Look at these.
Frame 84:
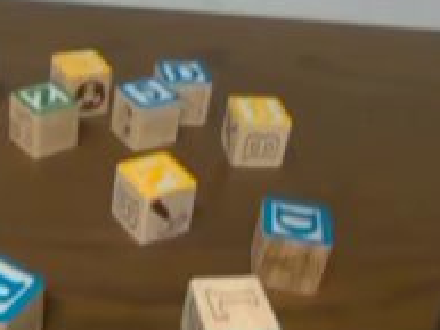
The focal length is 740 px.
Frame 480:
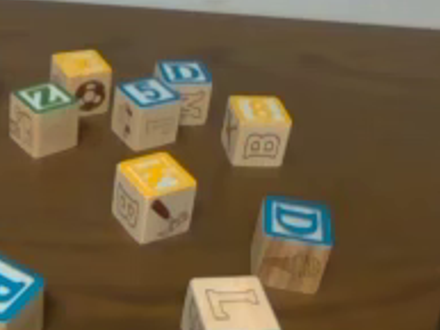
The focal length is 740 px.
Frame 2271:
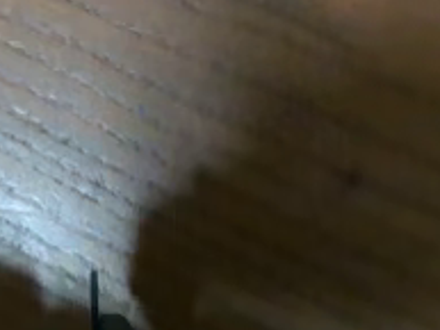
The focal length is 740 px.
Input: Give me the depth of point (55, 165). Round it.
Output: Estimated at 12 centimeters.
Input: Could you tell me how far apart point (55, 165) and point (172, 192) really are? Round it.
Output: Roughly 2 centimeters in a straight line.
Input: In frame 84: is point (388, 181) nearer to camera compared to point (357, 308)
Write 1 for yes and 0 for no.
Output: 0
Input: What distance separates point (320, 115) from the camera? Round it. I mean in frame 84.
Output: That's 51 centimeters.
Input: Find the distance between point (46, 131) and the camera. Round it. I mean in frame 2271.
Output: Estimated at 12 centimeters.
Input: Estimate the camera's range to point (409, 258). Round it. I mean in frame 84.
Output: Depth: 40 centimeters.
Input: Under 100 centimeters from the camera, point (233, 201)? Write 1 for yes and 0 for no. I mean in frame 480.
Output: 1
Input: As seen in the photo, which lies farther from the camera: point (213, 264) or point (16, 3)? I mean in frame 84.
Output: I'd go with point (16, 3).
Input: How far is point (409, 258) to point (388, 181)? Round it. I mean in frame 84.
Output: Close to 7 centimeters.
